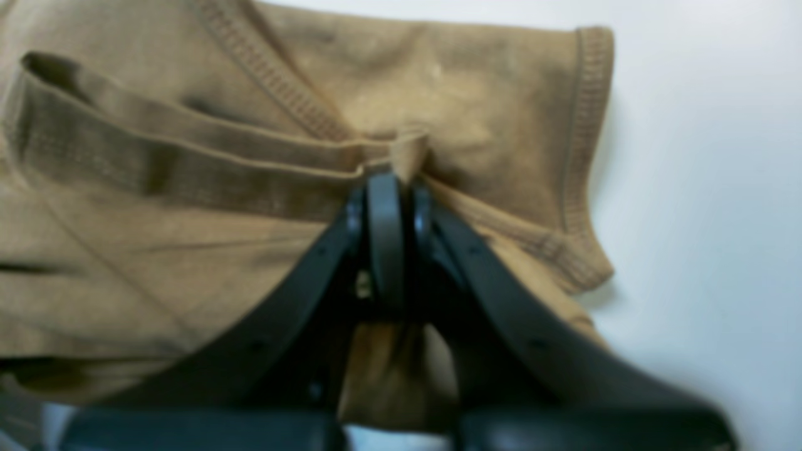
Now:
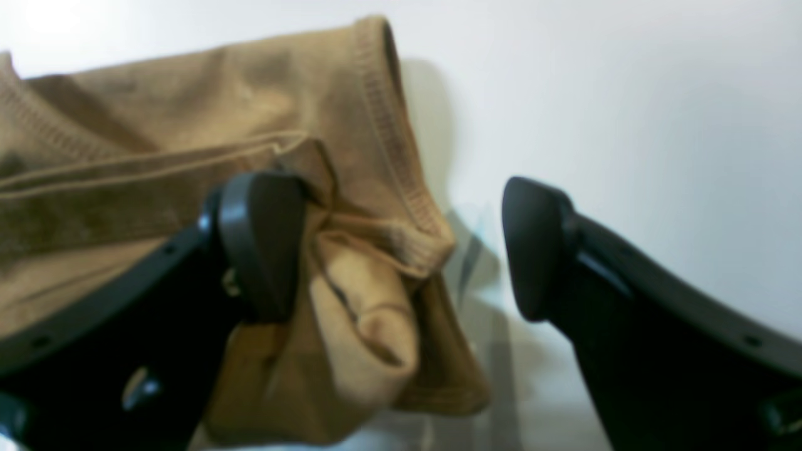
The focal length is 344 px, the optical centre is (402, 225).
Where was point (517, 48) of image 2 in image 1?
[674, 64]
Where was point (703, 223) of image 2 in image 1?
[788, 251]
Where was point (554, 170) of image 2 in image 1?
[679, 183]
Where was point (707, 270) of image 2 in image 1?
[781, 294]
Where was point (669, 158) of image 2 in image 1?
[774, 189]
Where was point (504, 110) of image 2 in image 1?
[649, 119]
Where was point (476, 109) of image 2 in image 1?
[626, 114]
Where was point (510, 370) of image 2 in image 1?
hidden
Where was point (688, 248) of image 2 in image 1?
[771, 272]
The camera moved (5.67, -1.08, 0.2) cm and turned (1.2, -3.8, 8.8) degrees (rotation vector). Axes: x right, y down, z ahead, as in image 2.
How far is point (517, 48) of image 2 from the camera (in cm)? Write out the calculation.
In image 1: (674, 64)
Lens distortion: small
With the camera's turn undone = (674, 64) rotated by (-1.2, 3.8, -8.8) degrees = (680, 21)
Disparity in x = 680 − 517 = 163 px
Pixels from centre = 680 − 402 = 278 px
Depth = (focal length × move right − pixels from centre × move ahead) / disparity = (344 × 5.67 − 278 × 0.2) / 163 = (1950.48 − 55.6) / 163 = 1894.88 / 163 = 11.6 cm
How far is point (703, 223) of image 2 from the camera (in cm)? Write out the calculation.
In image 1: (788, 251)
Lens distortion: too large to triangulate
Depth ≈ 12.6 cm
